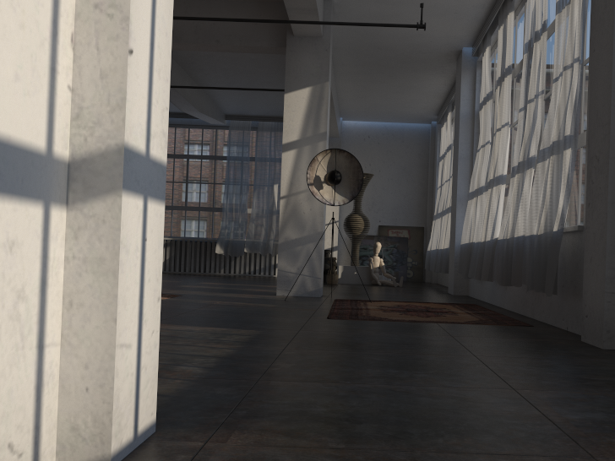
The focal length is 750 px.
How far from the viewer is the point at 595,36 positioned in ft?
17.2

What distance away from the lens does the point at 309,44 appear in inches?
397

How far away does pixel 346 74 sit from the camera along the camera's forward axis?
14.1 m

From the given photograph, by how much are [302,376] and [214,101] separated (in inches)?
573

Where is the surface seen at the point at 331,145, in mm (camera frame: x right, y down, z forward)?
(603, -2099, 18575)

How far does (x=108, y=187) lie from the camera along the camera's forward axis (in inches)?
74.3

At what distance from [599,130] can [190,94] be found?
11107 mm

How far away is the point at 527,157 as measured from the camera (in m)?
7.37

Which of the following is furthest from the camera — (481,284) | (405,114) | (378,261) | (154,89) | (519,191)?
(405,114)

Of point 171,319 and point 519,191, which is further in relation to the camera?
point 519,191

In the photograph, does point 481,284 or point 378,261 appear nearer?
point 481,284

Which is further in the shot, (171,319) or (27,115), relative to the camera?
(171,319)

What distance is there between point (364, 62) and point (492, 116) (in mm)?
3185

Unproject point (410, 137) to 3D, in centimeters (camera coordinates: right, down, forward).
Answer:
(260, -236, 1883)

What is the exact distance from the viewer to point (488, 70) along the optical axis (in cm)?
1052

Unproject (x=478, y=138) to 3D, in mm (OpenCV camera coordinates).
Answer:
(2739, -1484, 11847)

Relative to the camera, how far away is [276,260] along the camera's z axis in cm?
1860

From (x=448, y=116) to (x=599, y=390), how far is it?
503 inches

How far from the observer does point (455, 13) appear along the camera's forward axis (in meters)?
10.3

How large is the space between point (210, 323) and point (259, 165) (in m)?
13.3

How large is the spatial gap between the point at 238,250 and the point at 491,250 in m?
10.2

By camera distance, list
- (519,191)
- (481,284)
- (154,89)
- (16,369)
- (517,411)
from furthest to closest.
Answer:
(481,284), (519,191), (517,411), (154,89), (16,369)

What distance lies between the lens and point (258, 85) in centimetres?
1542
